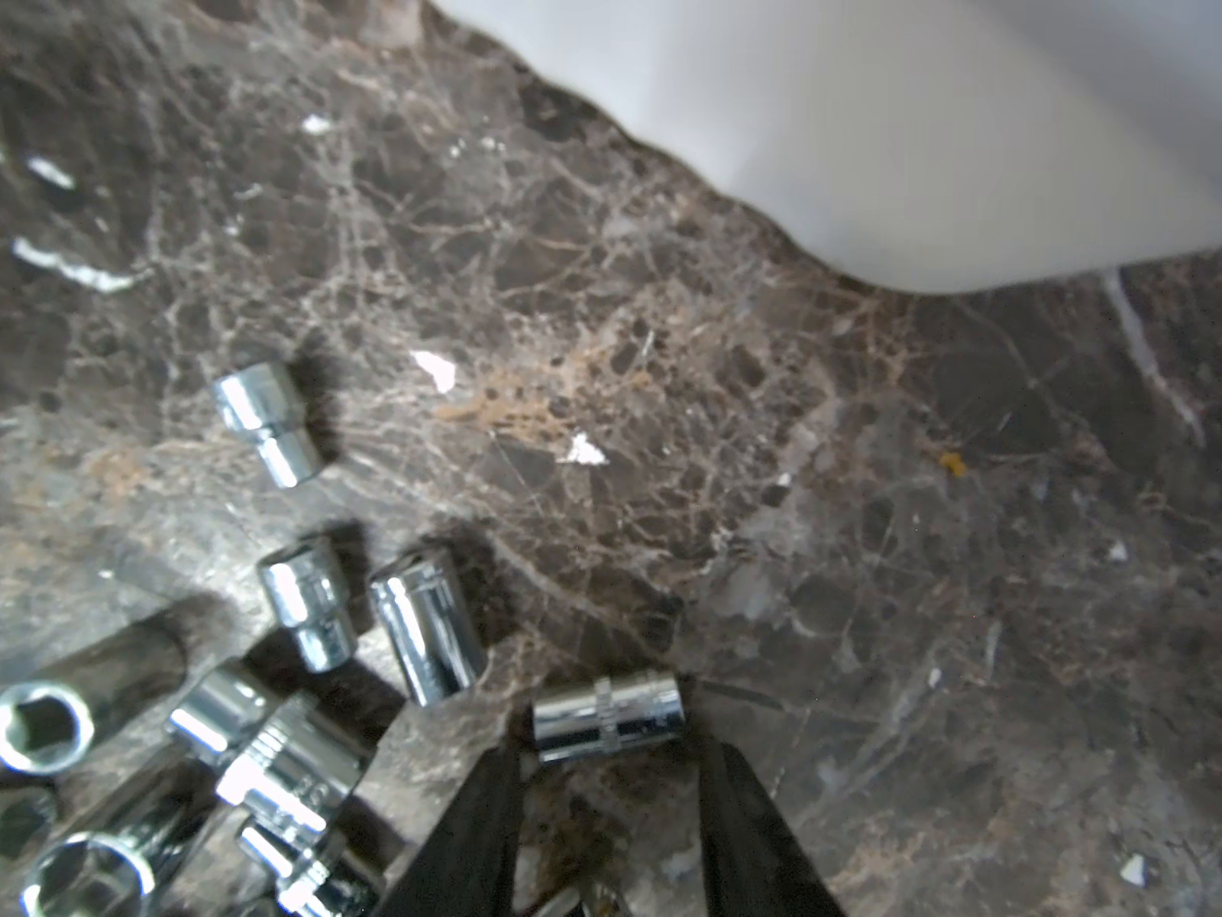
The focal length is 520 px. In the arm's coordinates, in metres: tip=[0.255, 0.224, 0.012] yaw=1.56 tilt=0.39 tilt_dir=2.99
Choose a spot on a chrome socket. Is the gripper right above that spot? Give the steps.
Chrome socket: at (613, 714)
Going straight down, the gripper lands at: (606, 753)
Gap right in the image ≈ 0.001 m
Gap up in the image ≈ 0.010 m
Image right, in the arm's axes = (cos(yaw), sin(yaw)) = (cos(1.56), sin(1.56)) = (0.011, 1.000)
Image up, in the arm's axes = (-sin(yaw), cos(yaw)) = (-1.000, 0.011)
Move = gap right × image right + gap up × image up = 0.001 × (0.011, 1.000) + 0.010 × (-1.000, 0.011) = (-0.010, 0.001) m
Target = tip + move = (0.255, 0.224) + (-0.010, 0.001) = (0.245, 0.225) m
Distance to move = √((-0.010)² + 0.001²) = 0.010 m
Lined up (within 0.02 m)? 0.010 < 0.02, so yes
